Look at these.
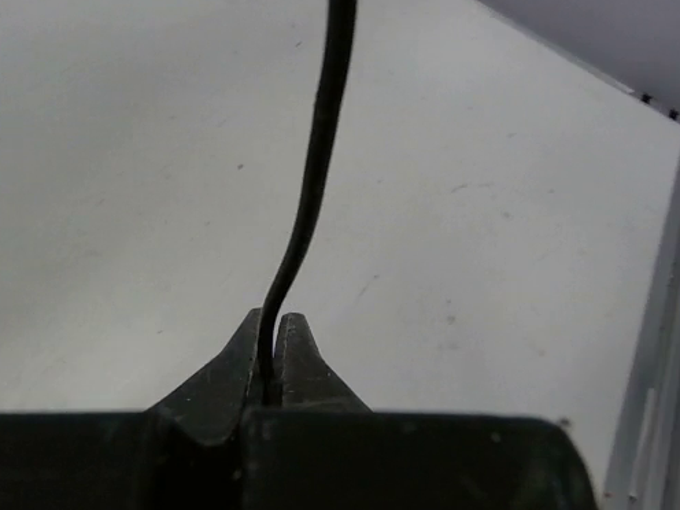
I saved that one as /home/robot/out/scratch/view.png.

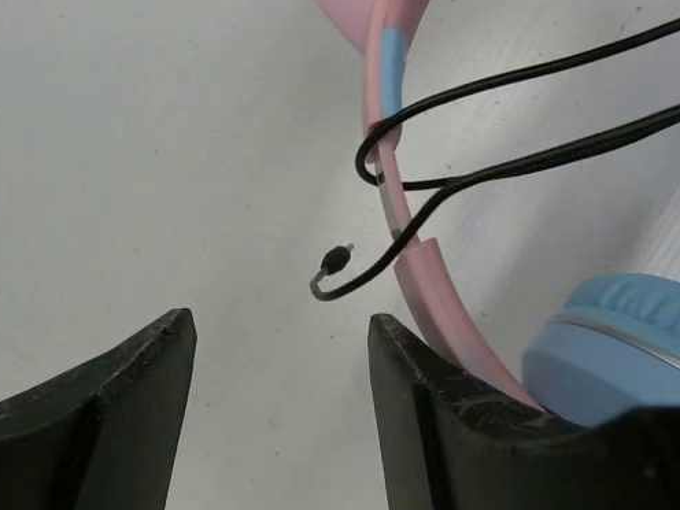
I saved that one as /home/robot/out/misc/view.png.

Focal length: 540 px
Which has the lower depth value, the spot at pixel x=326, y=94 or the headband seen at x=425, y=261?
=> the headband seen at x=425, y=261
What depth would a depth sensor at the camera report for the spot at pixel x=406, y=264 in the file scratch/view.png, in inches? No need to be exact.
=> 12 inches
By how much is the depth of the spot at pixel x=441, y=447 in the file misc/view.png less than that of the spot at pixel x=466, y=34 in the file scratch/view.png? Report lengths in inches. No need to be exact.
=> 16 inches
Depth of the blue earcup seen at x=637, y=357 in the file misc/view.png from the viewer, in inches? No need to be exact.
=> 4 inches
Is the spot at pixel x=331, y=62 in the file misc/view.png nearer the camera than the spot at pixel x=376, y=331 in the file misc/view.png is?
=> no
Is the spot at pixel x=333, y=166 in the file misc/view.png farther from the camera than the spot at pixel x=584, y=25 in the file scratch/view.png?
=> no
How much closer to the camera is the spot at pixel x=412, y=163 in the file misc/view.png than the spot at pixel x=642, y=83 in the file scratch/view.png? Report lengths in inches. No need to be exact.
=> 9 inches
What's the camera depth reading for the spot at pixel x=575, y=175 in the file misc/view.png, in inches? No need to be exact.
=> 12 inches
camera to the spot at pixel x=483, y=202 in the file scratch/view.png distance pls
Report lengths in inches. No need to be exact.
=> 14 inches
